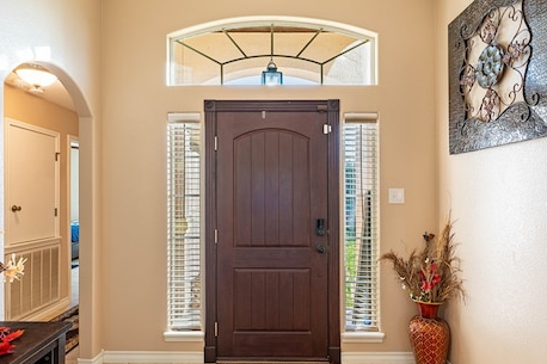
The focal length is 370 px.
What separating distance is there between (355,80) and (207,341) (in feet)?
8.27

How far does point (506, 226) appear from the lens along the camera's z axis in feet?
7.08

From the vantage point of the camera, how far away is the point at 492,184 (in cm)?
230

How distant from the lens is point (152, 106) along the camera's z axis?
3060 millimetres

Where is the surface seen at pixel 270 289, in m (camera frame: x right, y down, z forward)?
(-0.03, 0.89, 3.01)

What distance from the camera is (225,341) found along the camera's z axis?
117 inches

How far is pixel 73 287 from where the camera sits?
539 cm

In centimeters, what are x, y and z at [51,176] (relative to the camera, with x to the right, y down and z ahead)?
(-259, -6, 431)

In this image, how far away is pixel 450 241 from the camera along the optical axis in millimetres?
2806

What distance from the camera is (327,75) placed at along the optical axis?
10.4ft

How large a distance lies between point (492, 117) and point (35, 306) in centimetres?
454

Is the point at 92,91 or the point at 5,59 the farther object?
the point at 92,91

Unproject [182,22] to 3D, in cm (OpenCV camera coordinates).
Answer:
(-76, -132, 311)

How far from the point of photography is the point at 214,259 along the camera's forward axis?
119 inches

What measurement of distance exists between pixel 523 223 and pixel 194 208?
2.29 meters

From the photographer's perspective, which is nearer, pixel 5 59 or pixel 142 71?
pixel 5 59

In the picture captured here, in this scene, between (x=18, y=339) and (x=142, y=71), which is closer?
(x=18, y=339)

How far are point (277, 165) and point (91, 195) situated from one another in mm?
1490

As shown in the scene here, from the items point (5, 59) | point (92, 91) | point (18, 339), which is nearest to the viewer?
point (18, 339)

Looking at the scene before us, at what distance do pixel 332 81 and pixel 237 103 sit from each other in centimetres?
83

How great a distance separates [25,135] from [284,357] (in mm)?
3451

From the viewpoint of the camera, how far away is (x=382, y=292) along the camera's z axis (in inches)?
118

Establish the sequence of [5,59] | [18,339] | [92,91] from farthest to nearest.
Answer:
[92,91] > [5,59] > [18,339]
